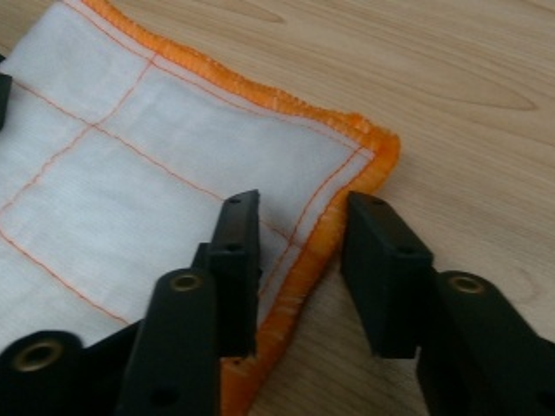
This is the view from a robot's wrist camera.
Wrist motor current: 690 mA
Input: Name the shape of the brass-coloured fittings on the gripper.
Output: Round, like rings.
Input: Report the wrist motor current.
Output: 690 mA
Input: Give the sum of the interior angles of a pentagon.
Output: 540 degrees
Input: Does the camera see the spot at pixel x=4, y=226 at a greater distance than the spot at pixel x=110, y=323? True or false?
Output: true
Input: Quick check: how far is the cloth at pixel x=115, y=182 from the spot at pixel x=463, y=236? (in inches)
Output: 4.3 inches
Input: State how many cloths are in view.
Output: One cloth.
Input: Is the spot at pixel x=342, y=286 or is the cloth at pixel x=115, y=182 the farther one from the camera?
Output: the cloth at pixel x=115, y=182
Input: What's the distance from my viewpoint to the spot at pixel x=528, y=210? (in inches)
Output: 4.5 inches
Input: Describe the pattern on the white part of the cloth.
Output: It has thin orange stitched lines that cross each other in a grid.
